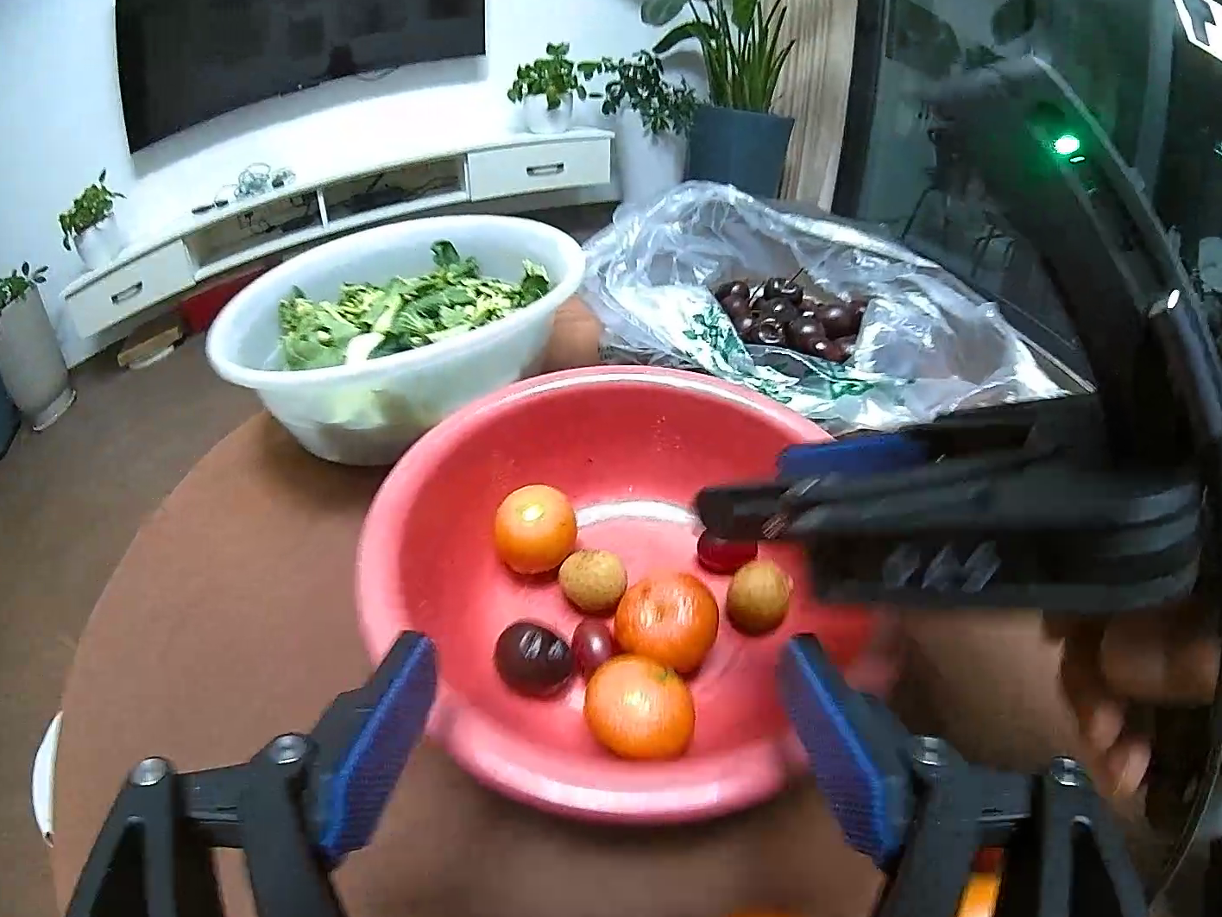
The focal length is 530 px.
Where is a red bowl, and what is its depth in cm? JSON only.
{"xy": [630, 443], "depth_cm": 25.2}
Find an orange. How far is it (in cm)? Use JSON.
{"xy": [639, 708], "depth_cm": 15.7}
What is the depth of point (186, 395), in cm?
118.3
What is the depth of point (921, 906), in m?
0.044
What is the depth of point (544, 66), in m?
1.359
